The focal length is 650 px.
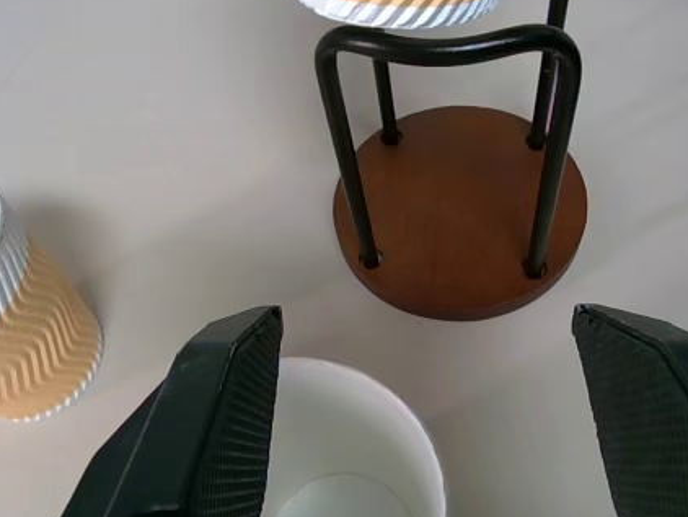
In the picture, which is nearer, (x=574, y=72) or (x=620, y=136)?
(x=574, y=72)

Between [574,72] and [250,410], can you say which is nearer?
[250,410]

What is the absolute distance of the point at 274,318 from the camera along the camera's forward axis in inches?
3.98

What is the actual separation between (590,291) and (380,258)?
0.084 metres

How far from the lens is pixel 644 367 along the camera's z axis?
7.8cm

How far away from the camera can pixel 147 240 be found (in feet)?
0.963

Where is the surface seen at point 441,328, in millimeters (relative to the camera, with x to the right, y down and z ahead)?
(38, 28, 252)

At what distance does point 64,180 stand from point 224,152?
0.267 feet

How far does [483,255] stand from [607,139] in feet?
0.278

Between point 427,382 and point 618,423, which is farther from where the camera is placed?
point 427,382

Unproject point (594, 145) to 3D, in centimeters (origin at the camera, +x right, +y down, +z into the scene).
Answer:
(11.1, -5.0, 28.2)

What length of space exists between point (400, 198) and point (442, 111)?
0.051m

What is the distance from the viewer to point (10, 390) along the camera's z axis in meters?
0.221

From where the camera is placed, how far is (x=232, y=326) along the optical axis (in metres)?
0.086

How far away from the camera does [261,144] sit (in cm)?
31.0

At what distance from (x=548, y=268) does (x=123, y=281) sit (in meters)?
0.181

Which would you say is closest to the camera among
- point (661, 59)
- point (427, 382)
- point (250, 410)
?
point (250, 410)

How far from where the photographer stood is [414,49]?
0.162 m

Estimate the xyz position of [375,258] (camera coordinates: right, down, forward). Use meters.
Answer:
(0.013, 0.000, 0.254)

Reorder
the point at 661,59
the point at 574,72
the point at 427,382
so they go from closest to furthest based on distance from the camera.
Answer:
the point at 574,72
the point at 427,382
the point at 661,59

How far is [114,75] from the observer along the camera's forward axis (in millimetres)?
349

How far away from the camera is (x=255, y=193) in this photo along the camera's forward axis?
0.297m

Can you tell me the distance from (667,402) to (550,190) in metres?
0.135
